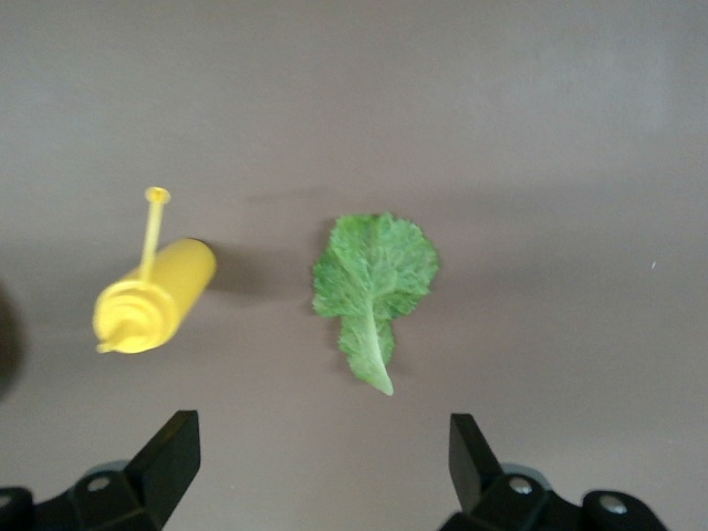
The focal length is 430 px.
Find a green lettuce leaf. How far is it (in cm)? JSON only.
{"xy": [377, 266], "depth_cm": 39.9}
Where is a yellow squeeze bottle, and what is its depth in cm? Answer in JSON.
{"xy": [141, 310], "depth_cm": 25.3}
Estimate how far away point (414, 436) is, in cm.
47.4
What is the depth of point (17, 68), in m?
0.342
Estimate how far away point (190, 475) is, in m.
0.140
